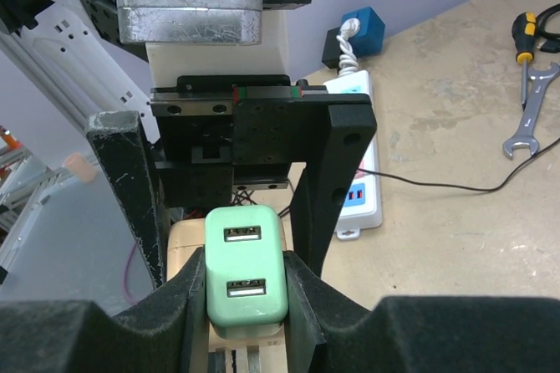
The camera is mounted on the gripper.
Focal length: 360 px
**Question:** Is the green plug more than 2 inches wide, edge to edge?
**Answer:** no

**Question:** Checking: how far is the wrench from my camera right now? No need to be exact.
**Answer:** 16 inches

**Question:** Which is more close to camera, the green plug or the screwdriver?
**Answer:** the green plug

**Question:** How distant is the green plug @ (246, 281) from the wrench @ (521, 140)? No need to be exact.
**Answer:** 17 inches

